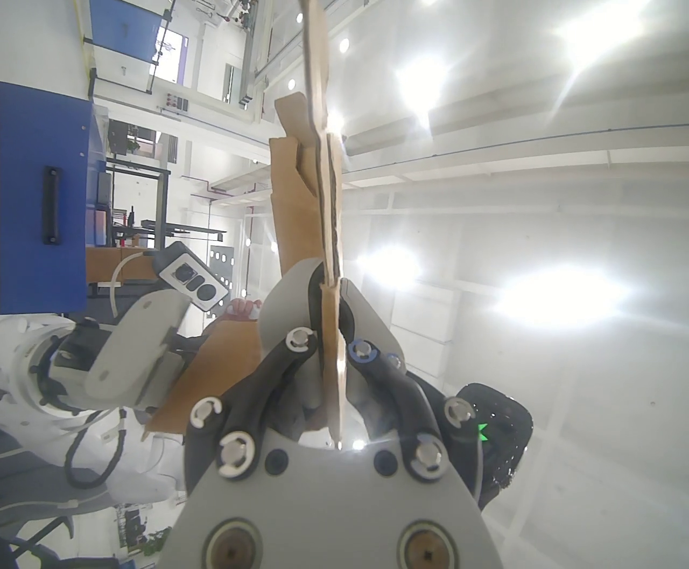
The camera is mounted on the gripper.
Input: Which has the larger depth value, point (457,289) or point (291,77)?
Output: Point (291,77).
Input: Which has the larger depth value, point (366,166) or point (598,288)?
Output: Point (366,166).
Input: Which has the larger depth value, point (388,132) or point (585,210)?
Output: Point (388,132).
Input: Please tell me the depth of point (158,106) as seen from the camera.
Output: 4.59 metres.
